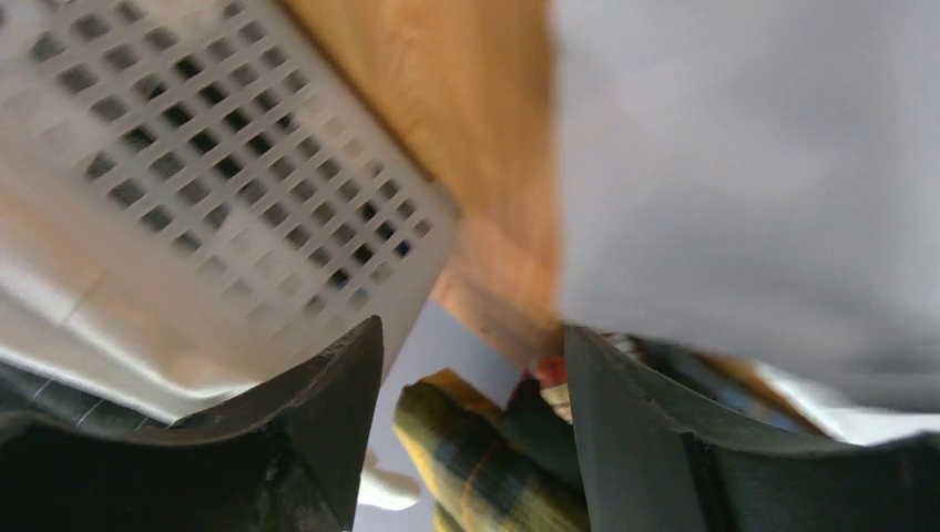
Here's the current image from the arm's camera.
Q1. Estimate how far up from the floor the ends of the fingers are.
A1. approx. 0.047m

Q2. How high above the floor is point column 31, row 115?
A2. approx. 0.091m

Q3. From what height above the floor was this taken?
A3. approx. 0.079m

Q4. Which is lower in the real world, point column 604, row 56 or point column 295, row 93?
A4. point column 604, row 56

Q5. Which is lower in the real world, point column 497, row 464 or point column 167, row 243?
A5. point column 497, row 464

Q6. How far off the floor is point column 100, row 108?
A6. approx. 0.077m

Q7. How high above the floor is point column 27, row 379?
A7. approx. 0.136m

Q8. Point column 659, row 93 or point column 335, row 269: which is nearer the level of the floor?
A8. point column 659, row 93

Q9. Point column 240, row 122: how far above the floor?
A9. approx. 0.049m

